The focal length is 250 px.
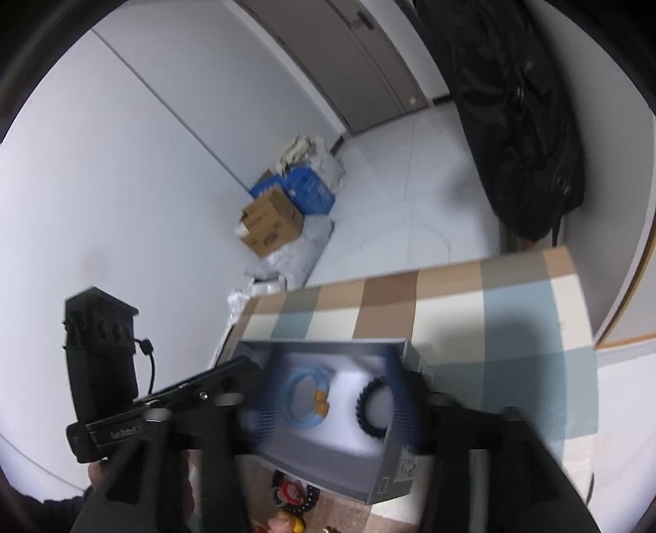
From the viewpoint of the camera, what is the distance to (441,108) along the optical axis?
5.166 ft

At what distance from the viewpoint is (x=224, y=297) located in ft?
3.695

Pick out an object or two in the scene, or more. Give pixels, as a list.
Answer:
- black coil bracelet (371,408)

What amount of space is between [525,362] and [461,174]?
1095mm

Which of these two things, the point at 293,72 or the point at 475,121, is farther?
the point at 293,72

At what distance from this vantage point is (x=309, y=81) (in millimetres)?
1769

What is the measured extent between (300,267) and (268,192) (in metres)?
0.405

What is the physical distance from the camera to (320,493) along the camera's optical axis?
0.508 feet

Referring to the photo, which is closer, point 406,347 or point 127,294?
point 406,347

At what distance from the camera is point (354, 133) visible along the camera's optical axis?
2.187 meters

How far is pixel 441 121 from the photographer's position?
1.412 m

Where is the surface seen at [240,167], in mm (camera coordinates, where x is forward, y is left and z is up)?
(1255, 535, 665)

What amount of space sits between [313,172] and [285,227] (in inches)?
17.04

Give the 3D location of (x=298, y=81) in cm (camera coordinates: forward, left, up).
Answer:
(176.2, 33.3, 188.0)

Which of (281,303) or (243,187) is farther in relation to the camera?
(243,187)

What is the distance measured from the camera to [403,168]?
4.189 ft

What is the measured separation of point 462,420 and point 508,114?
0.305m

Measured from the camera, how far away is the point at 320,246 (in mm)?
1174
